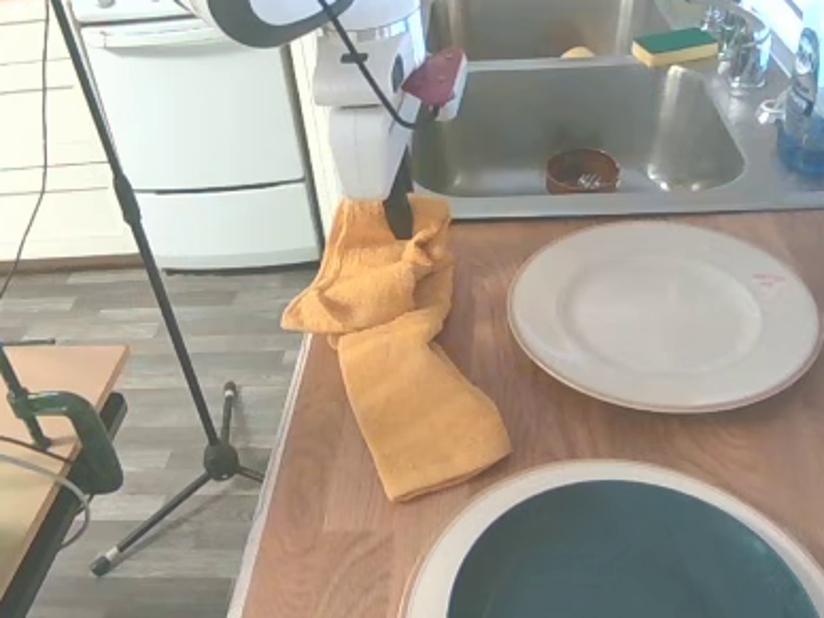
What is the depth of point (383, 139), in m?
0.637
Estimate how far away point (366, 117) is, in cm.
63.7
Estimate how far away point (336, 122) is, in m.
0.642
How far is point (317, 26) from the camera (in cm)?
61.4
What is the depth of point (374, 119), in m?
0.635
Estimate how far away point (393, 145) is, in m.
0.683
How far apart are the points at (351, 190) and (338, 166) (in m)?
0.022
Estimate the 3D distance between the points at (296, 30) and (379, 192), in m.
0.143
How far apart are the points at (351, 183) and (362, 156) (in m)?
0.027
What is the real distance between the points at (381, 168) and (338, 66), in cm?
8.5
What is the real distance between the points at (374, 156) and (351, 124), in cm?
3.0
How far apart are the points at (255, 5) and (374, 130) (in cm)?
12.9
